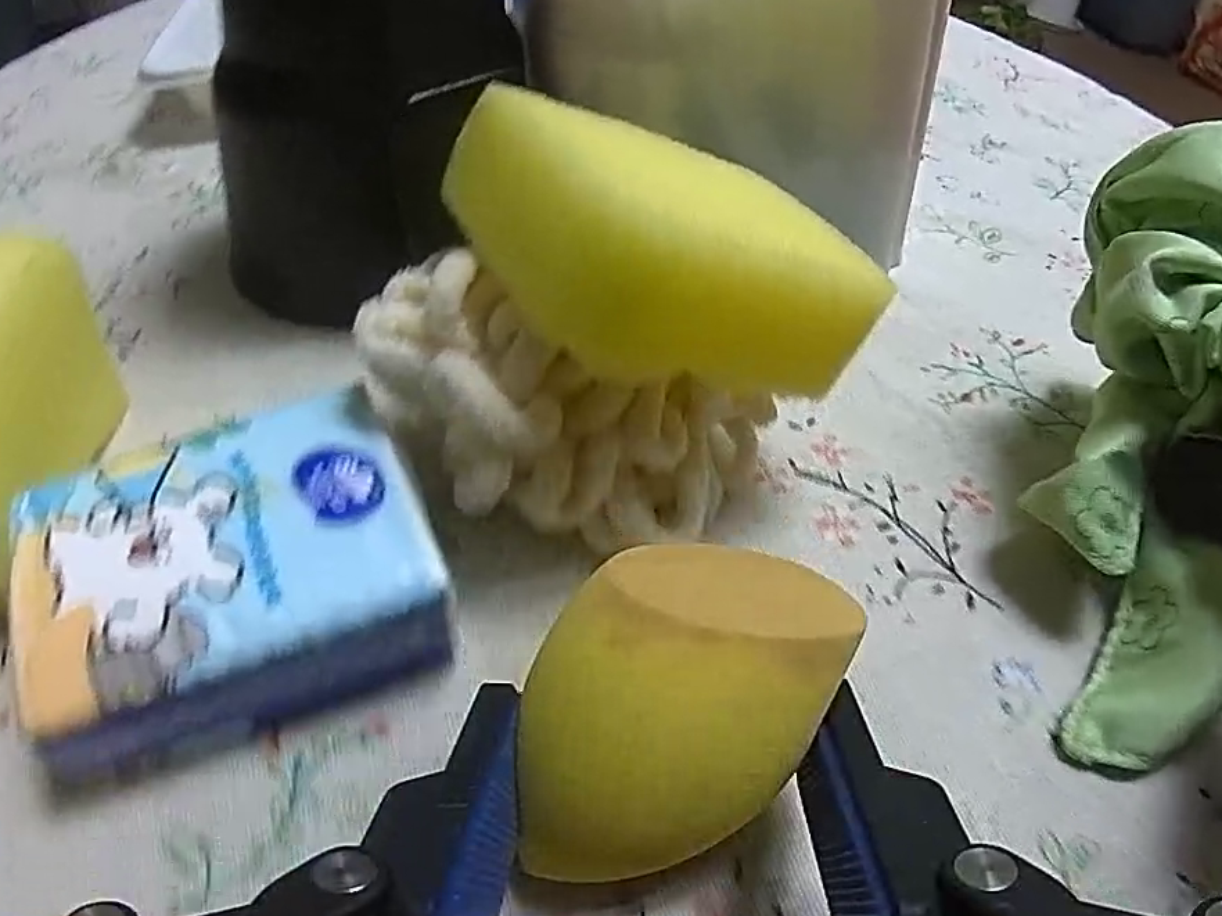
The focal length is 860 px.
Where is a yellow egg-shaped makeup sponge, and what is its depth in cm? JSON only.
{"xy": [668, 714], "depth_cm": 9.9}
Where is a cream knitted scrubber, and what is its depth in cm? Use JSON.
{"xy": [571, 451], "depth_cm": 14.0}
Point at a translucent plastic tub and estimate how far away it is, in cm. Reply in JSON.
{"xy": [737, 7], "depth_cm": 16.6}
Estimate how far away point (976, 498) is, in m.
0.18
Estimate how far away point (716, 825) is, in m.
0.10
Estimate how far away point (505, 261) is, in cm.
13.1
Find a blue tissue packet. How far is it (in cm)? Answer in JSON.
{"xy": [225, 589], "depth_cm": 11.8}
